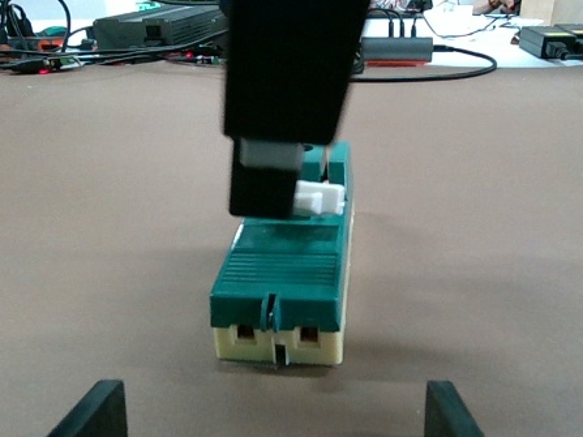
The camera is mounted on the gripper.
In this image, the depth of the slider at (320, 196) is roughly 19 cm.
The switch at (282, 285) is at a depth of 17 cm.
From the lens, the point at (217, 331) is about 17 cm away.
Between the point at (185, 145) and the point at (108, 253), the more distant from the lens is the point at (185, 145).
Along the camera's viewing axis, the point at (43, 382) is 17 cm out.
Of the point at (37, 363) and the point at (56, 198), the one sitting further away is the point at (56, 198).
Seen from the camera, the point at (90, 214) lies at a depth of 29 cm.
